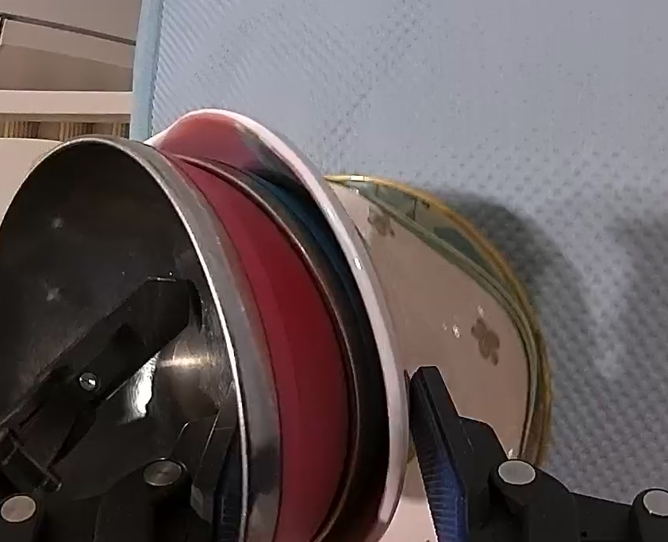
Query: what is the distance from camera to the surface at <155, 113> minus the distance to the surface at <176, 479>
Result: 23.8 centimeters
Query: Estimate the camera's range to the surface at <534, 142>.
Result: 15.9 centimeters
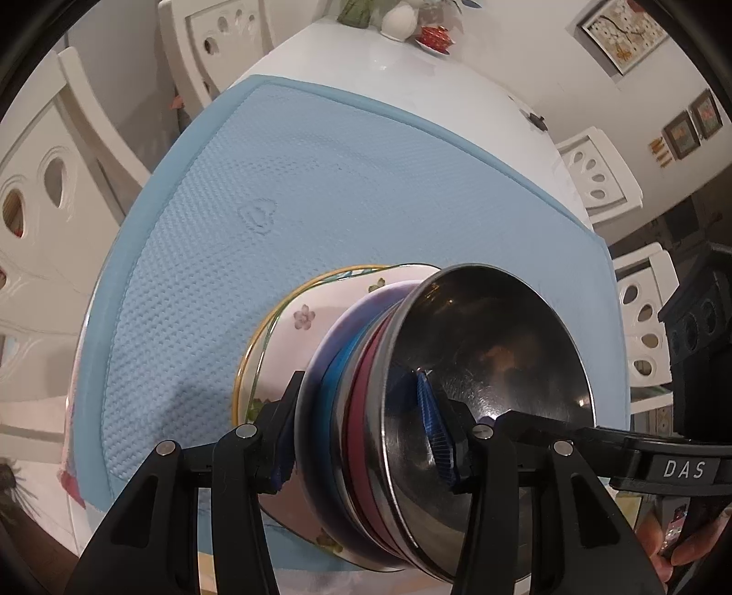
Query: what is the distance from camera to the surface at <153, 162> minus the distance to the surface at <417, 194>
Result: 50.1 centimeters
Query: Estimate the camera's range to the surface at <440, 143>.
Result: 31.5 centimeters
